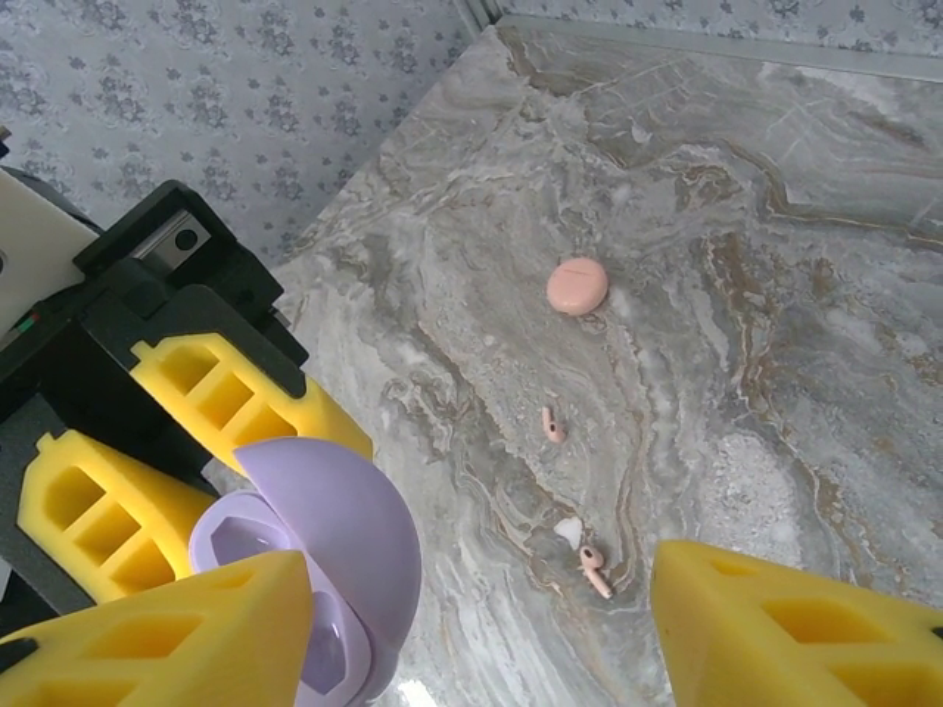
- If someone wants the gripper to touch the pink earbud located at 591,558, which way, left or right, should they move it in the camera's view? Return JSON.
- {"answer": "right"}
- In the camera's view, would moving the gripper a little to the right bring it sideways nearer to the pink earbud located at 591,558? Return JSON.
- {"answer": "yes"}
